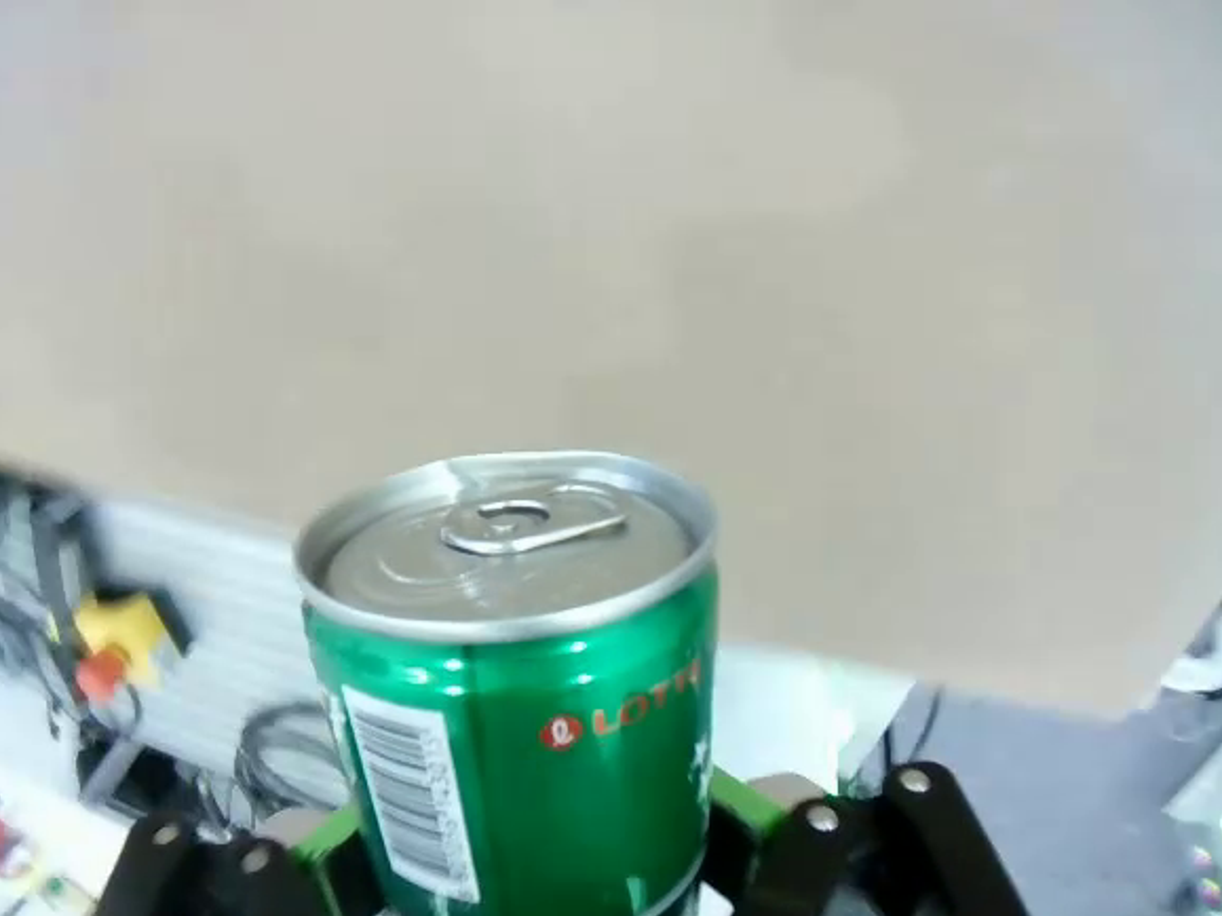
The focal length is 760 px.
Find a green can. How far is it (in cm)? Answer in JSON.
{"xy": [513, 606], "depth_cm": 7.8}
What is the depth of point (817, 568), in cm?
29.6
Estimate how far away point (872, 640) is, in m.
0.313
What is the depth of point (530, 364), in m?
0.269
